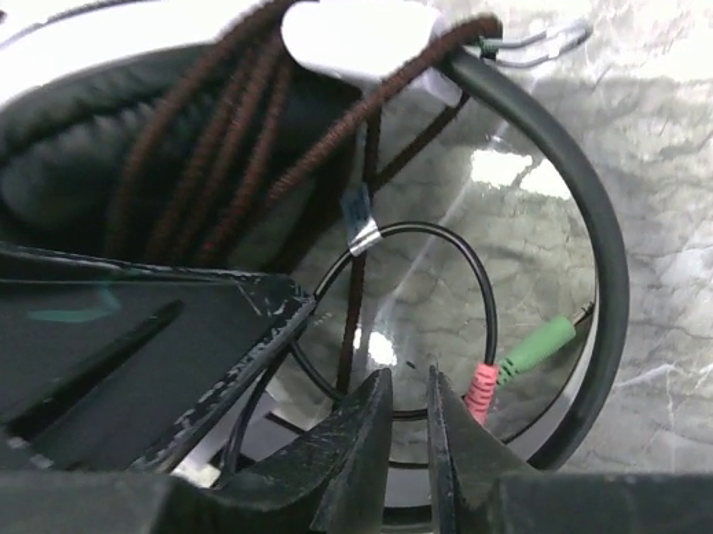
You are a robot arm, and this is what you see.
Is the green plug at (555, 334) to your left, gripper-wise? no
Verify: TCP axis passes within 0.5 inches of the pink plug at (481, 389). no
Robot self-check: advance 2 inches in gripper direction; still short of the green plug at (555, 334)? no
